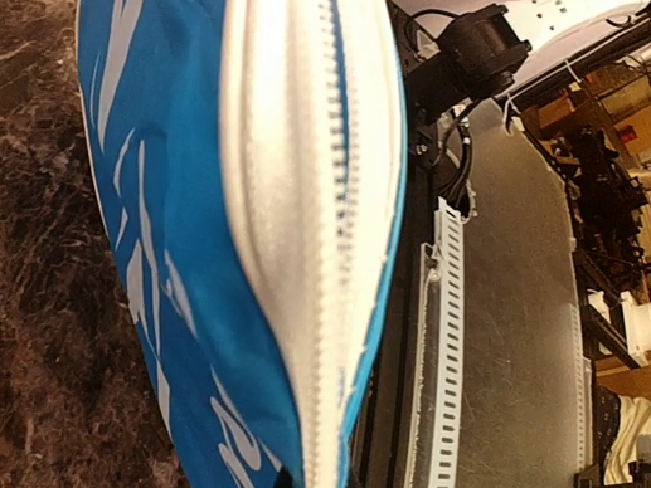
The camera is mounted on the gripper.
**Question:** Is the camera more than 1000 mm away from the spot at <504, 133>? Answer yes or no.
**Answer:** no

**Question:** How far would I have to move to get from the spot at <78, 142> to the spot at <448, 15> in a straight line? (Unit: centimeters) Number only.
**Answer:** 60

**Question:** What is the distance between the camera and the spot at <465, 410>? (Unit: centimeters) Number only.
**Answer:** 37

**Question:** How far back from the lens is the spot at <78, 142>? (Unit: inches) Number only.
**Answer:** 9

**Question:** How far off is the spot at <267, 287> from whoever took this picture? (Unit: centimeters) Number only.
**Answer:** 7

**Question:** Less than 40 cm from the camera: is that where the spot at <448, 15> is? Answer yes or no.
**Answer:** no

